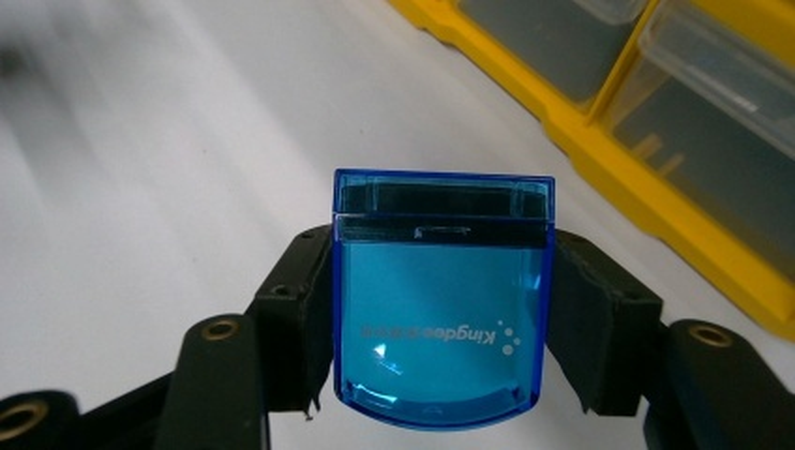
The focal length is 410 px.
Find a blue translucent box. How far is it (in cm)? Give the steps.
Position in the image: (445, 235)
Endpoints: (334, 300), (546, 300)
Apparent size = 546 - 334 = 212 px
Real size ≈ 4.4 cm
Distance from the camera = focal length × real size / apparent size = 410 × 4.4 / 212 = 8.5 cm
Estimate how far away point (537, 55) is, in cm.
21.1
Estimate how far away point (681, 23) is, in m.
0.13
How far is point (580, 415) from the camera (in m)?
0.19
